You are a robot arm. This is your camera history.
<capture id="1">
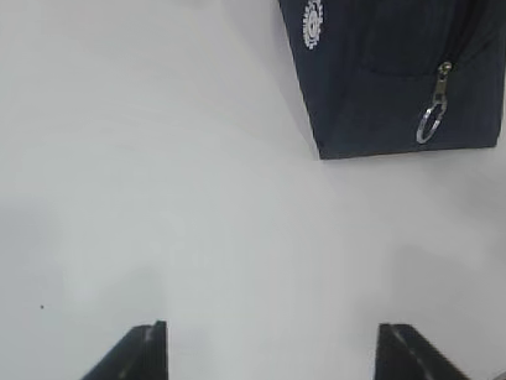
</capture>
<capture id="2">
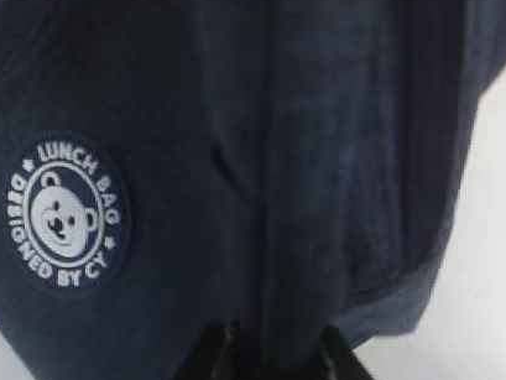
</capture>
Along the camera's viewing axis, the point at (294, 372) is 104 millimetres out.
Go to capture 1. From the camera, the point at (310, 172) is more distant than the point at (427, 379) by 329 millimetres.
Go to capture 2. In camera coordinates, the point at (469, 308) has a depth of 268 millimetres.
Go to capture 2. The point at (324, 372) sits 95 millimetres from the camera.
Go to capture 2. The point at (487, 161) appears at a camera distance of 297 millimetres.
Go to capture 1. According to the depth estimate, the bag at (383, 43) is 345 millimetres from the camera.
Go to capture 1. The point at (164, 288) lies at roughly 372 millimetres from the camera.
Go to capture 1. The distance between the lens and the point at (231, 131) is 448 millimetres.
